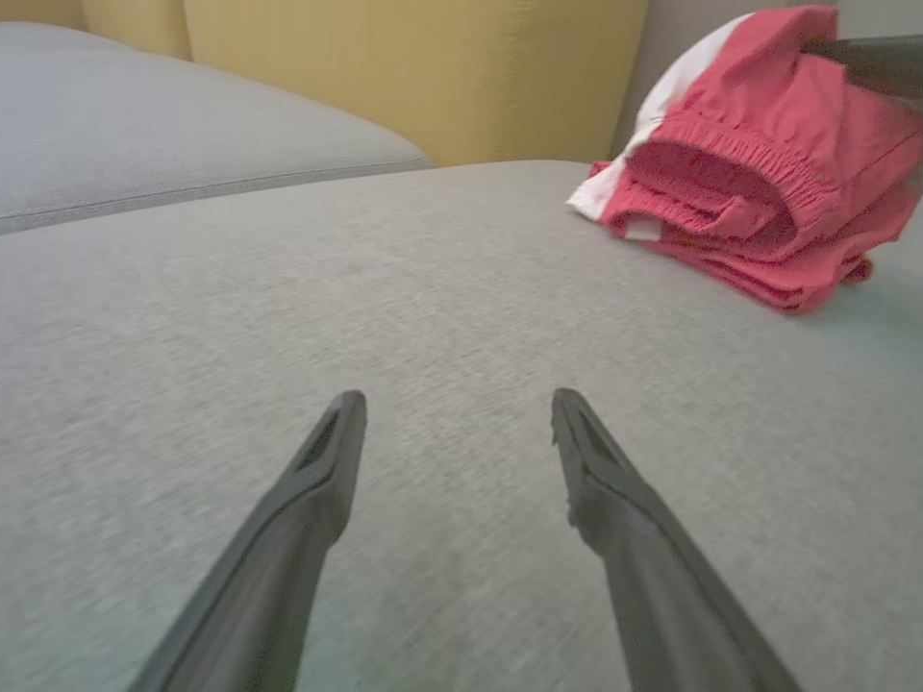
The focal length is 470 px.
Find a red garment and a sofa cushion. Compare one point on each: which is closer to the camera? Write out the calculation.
Red garment: at (763, 143), depth ~ 24.1 cm
Sofa cushion: at (417, 288), depth ~ 20.3 cm
Comparison: 20.3 < 24.1
Closer: sofa cushion
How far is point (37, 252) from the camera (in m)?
0.204
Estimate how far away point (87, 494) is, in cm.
10.8
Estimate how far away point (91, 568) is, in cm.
9.5
